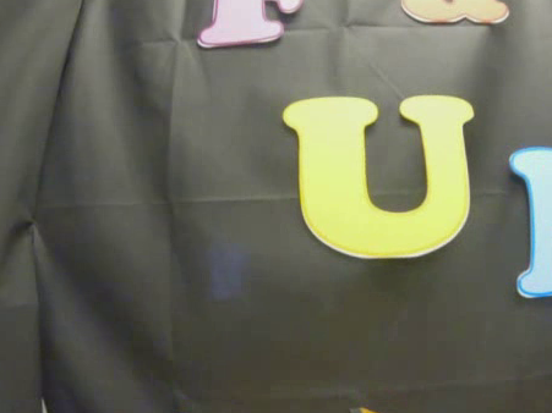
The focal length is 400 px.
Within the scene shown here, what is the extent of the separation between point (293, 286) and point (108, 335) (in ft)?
1.209

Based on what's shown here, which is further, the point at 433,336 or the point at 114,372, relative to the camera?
the point at 114,372

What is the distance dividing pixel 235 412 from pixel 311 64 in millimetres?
731

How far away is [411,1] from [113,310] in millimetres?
927

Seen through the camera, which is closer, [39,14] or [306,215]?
[306,215]

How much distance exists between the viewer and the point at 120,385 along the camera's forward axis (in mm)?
632

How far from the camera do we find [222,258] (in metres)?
0.637

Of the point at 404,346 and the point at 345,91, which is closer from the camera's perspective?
the point at 404,346

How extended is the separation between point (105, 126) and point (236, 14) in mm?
384

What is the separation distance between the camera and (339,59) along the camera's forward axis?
683 mm

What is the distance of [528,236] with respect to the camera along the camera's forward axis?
0.564m

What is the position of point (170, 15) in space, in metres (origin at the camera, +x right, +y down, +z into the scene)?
(-0.232, -0.497, 0.765)

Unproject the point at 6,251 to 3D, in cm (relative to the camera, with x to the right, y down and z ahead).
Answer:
(-51.1, 8.4, 61.2)

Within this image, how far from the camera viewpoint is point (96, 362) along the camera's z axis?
0.644 meters

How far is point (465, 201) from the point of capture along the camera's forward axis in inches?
22.99

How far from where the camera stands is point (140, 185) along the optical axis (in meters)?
0.688

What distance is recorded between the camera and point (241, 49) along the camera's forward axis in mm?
720

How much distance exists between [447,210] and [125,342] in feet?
2.046

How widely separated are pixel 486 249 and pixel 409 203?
158 mm

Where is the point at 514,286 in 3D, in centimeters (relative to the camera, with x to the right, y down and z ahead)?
(40.3, 14.3, 55.7)

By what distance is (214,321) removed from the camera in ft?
2.034
